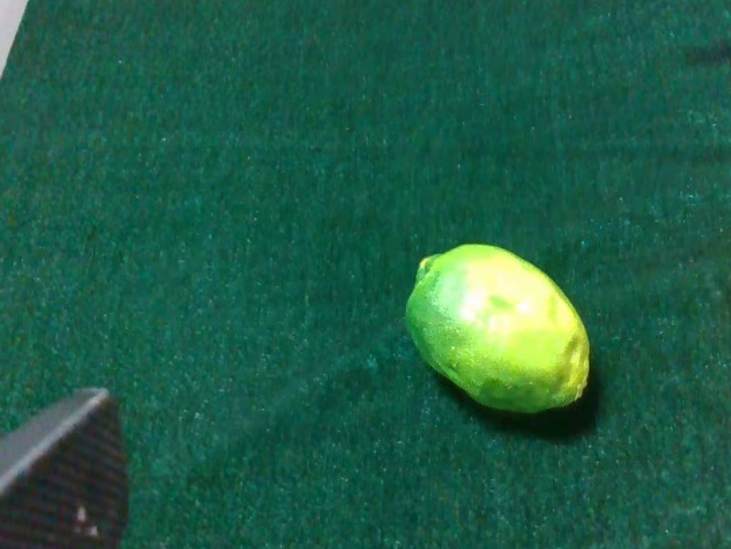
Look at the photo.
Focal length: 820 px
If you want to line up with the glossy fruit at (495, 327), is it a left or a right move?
From what I can see, right.
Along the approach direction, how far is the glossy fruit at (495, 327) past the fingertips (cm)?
Looks like 18.9 cm.
